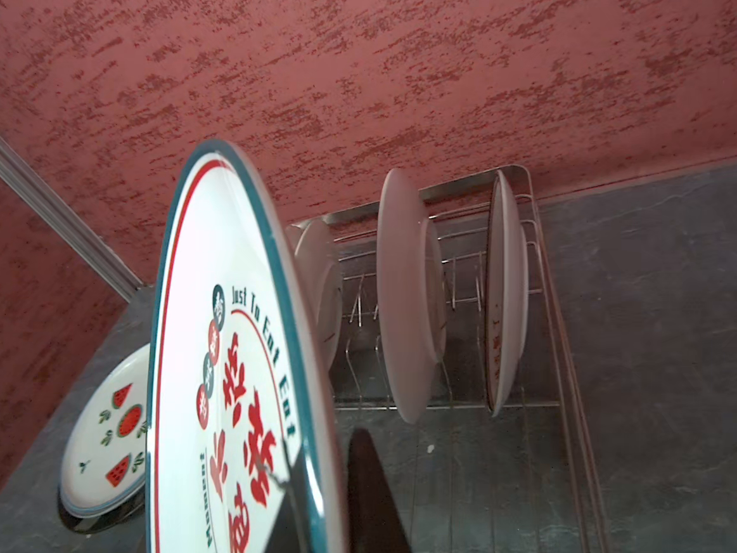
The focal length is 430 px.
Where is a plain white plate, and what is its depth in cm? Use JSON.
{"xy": [508, 245], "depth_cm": 27.7}
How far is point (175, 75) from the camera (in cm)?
57.1
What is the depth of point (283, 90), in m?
0.545
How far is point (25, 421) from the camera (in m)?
0.732
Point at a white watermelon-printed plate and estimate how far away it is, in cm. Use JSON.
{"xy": [102, 477], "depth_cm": 51.6}
